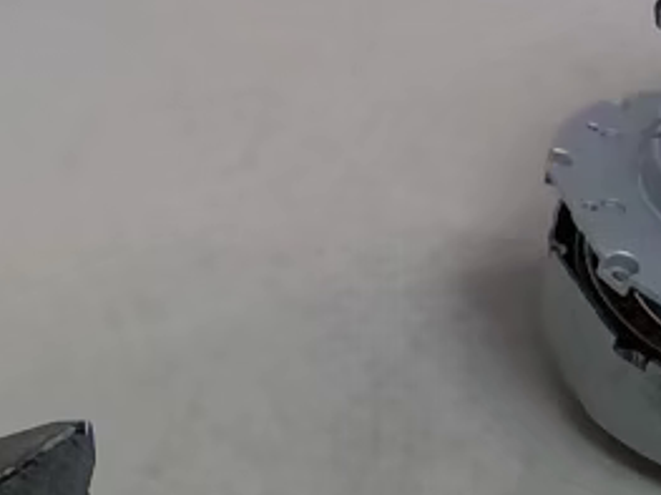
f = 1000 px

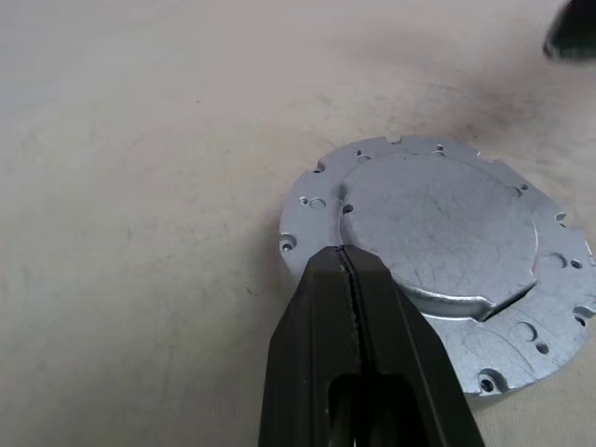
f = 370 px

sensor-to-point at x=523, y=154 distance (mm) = 187
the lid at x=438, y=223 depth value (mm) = 111
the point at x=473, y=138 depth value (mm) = 193
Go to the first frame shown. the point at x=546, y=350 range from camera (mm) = 222
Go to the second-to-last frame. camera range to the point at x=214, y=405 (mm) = 210
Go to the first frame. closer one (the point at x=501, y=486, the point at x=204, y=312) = point at x=501, y=486
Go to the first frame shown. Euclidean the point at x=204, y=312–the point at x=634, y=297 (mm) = 100
